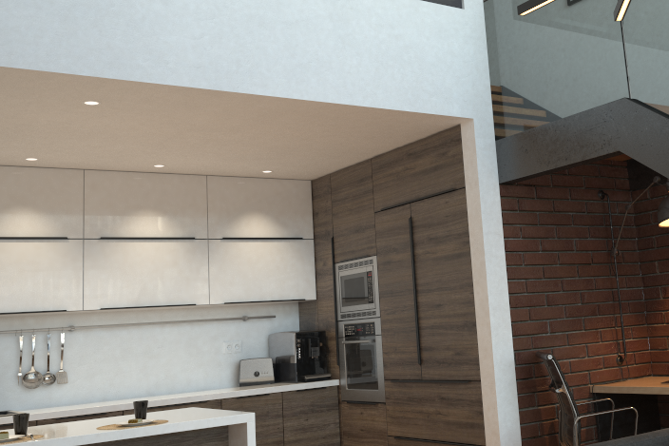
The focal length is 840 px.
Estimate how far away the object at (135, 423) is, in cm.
374.7
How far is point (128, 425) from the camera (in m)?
3.78
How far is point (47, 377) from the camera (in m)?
5.56
